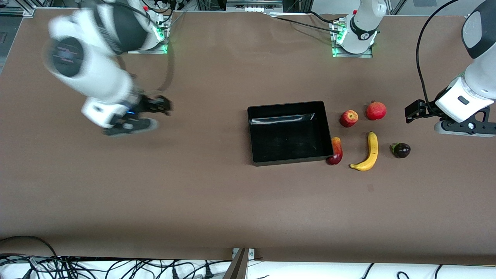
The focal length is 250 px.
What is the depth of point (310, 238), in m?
0.983
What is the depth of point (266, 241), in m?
0.975
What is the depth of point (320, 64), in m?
1.234
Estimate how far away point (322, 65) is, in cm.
123.2
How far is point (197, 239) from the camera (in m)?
0.979
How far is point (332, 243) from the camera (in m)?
0.976
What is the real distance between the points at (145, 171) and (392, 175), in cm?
103.7
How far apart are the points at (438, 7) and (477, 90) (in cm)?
256.3
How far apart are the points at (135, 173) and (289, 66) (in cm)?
85.8
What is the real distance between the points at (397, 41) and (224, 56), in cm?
87.9
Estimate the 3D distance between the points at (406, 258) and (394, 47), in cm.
97.0
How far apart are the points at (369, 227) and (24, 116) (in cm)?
156.8
